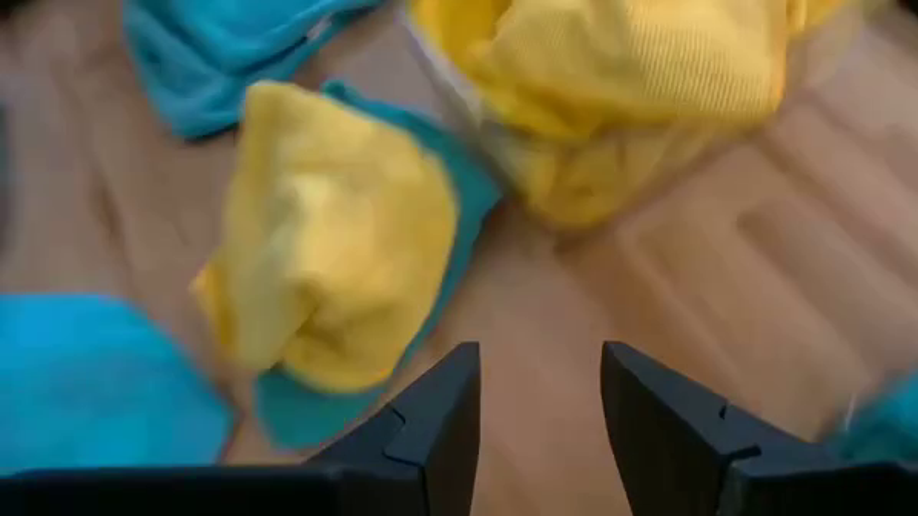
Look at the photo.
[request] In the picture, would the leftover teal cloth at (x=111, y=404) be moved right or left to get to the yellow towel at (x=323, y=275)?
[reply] right
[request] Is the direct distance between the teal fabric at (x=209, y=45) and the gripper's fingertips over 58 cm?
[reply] no
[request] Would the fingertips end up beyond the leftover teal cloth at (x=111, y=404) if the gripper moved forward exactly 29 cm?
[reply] yes
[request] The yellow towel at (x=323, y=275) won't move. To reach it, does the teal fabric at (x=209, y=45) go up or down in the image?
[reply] down
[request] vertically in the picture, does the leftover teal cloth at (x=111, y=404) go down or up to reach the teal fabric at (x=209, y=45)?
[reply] up
